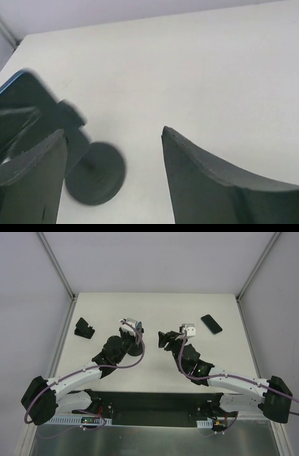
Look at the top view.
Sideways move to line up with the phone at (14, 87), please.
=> Left 0.092 metres
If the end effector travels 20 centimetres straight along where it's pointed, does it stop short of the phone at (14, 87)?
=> No
